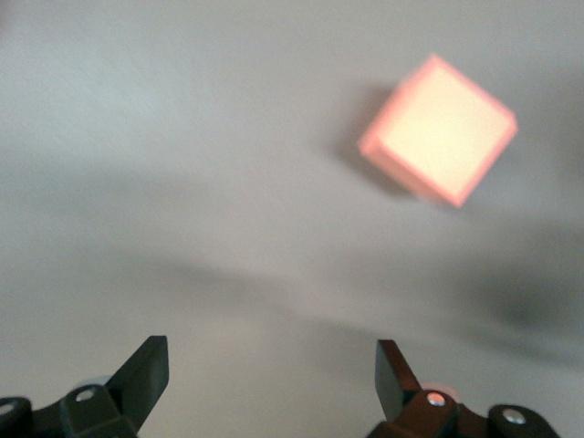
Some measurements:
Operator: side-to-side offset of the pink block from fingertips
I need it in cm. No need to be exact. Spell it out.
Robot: Right: ten centimetres
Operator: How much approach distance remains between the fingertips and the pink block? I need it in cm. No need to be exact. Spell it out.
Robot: Five centimetres
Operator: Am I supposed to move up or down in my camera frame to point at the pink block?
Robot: Up
